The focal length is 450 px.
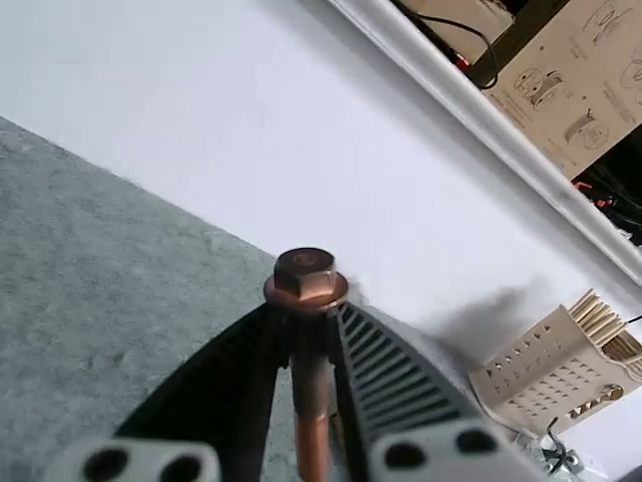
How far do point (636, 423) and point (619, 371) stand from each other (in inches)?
20.39

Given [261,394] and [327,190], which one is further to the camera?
[327,190]

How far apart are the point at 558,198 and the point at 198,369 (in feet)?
1.596

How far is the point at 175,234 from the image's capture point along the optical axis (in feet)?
1.372

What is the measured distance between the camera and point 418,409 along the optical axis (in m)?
0.086

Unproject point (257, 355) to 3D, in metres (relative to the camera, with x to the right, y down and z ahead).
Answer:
(-0.015, 0.026, 0.103)

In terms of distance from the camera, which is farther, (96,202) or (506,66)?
(506,66)

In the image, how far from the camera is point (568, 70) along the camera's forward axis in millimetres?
457

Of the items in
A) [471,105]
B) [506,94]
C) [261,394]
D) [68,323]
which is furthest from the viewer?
[506,94]

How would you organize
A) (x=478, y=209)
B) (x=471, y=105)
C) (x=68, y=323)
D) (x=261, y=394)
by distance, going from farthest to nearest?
(x=478, y=209) > (x=471, y=105) > (x=68, y=323) > (x=261, y=394)

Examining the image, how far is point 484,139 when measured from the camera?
1.443ft

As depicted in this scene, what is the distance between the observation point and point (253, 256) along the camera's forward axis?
485mm

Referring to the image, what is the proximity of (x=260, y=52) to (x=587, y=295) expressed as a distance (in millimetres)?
469

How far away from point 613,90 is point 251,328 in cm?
51.5

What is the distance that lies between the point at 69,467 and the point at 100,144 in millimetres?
394

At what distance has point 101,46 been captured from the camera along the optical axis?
0.365 metres

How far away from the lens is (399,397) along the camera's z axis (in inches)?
3.49

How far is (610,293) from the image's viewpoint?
0.652 m

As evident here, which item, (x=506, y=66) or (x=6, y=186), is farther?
(x=506, y=66)

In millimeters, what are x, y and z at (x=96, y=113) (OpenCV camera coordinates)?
(-194, -111, 393)

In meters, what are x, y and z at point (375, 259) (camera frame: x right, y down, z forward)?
(0.065, 0.021, 0.542)

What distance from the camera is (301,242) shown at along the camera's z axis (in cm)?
50.8

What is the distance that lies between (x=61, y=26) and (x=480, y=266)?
505 mm
